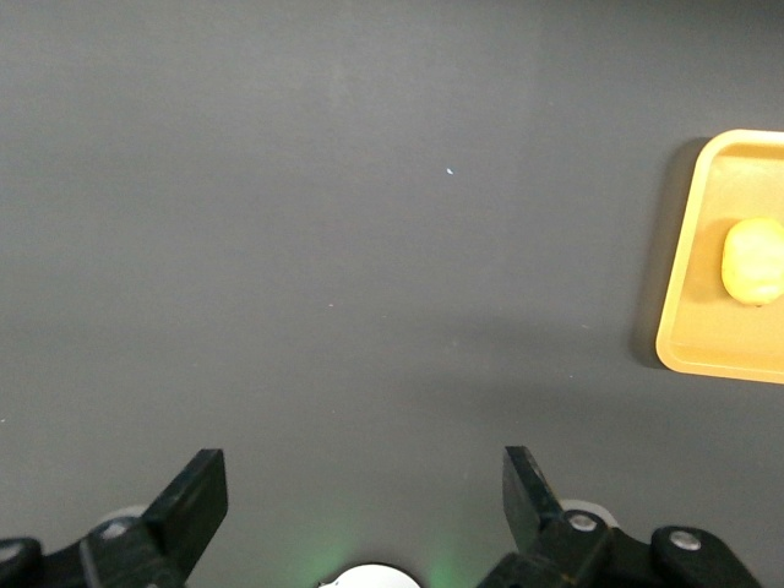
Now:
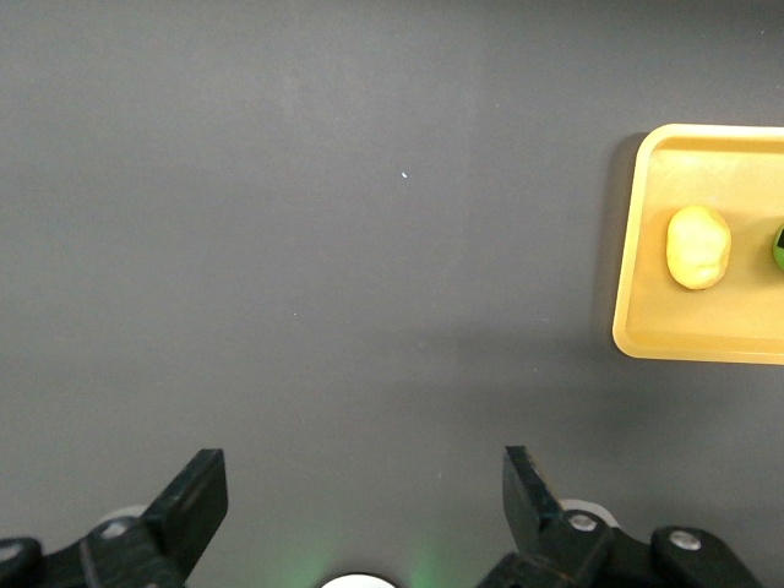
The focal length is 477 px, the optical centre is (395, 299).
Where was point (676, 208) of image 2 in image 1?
[736, 219]
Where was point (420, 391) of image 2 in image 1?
[452, 390]
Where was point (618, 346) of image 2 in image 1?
[660, 358]
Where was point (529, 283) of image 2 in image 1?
[572, 288]
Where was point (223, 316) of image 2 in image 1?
[261, 303]
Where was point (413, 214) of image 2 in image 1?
[456, 212]
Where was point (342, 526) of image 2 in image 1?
[365, 516]
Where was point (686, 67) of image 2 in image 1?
[761, 68]
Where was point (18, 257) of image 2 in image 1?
[70, 235]
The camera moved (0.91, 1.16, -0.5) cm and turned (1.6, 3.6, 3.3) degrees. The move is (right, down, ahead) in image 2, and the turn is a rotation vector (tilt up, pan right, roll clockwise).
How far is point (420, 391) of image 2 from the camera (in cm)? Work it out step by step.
Same point in image 1: (452, 390)
Lens distortion: small
With the camera's turn undone = (452, 390) rotated by (-1.6, -3.6, -3.3) degrees = (428, 401)
Disparity in y = 401 - 391 = 10 px
Pixels from centre = 401 - 299 = 102 px
Depth = (focal length · move down - pixels from centre · move ahead) / disparity = (477 · 1.16 - 102 · (-0.5)) / 10 = (553.32 - (-51)) / 10 = 604.32 / 10 = 60.4 cm
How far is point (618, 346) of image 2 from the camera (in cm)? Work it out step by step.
Same point in image 1: (660, 358)
Lens distortion: small
With the camera's turn undone = (660, 358) rotated by (-1.6, -3.6, -3.3) degrees = (626, 355)
Disparity in y = 355 - 346 = 9 px, too small to triangulate
Depth by eye ≈ 58.8 cm
